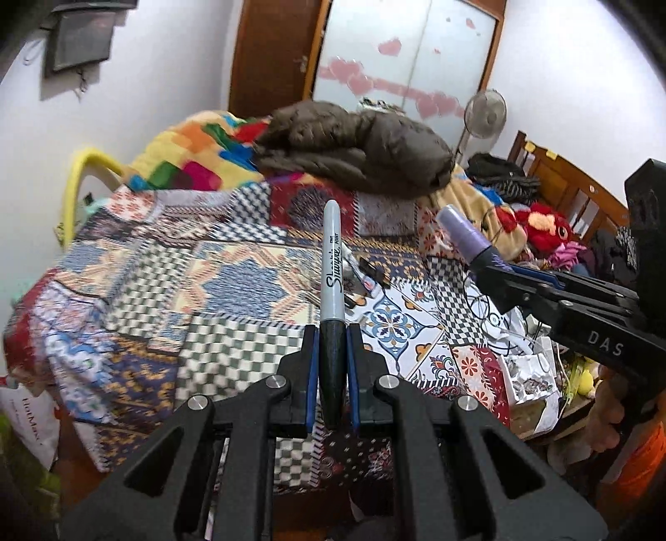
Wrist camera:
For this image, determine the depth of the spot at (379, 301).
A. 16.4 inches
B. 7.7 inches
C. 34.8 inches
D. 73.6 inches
A
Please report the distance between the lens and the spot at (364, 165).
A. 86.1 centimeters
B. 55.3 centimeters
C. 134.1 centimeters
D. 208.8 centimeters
B
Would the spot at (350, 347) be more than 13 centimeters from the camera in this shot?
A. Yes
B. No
B
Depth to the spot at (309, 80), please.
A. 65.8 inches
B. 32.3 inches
A
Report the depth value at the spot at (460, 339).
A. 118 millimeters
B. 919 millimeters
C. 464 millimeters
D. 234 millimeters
C
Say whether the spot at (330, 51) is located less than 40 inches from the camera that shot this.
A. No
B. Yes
A
